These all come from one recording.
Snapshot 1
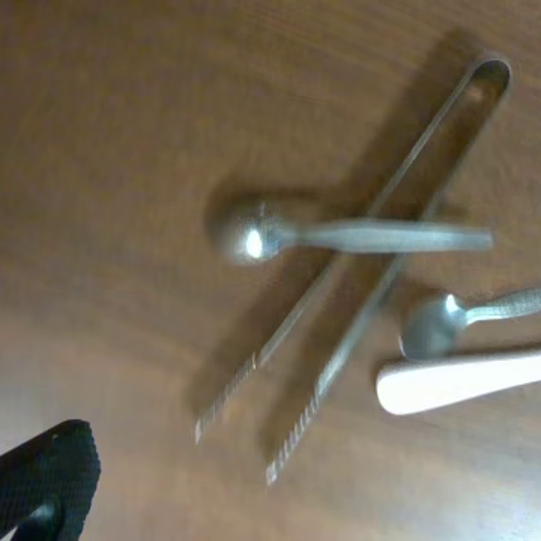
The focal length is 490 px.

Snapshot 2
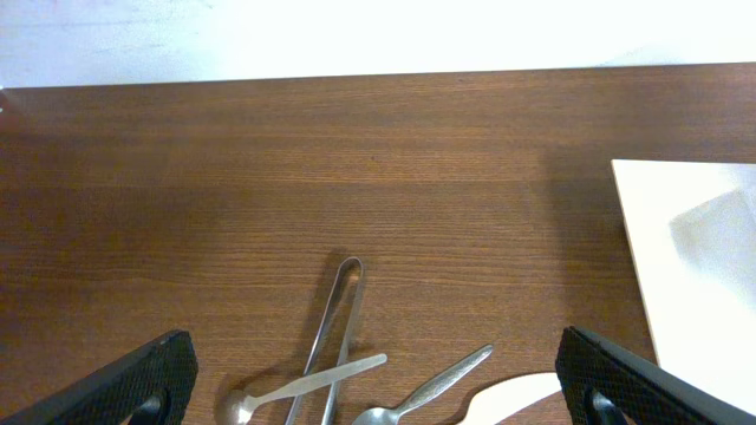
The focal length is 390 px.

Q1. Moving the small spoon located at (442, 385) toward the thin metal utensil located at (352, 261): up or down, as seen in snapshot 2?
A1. Up

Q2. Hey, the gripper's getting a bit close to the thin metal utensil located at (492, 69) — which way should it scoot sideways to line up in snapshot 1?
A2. Right

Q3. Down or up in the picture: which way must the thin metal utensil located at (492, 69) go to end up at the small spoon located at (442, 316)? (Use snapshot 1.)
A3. Down

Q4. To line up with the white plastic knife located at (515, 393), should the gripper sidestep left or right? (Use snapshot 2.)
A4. Right

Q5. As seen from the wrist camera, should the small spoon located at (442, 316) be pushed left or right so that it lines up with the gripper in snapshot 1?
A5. Left

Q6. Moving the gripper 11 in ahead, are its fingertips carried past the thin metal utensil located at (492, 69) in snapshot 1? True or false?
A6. True

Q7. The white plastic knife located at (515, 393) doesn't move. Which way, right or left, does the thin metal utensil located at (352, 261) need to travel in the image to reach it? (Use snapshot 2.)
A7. Right

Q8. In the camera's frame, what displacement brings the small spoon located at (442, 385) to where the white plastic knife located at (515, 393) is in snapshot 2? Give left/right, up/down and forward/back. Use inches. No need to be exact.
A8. Right: 2 in, down: 0 in, back: 0 in

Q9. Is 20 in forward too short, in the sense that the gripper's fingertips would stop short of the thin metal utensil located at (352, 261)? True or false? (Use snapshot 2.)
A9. False

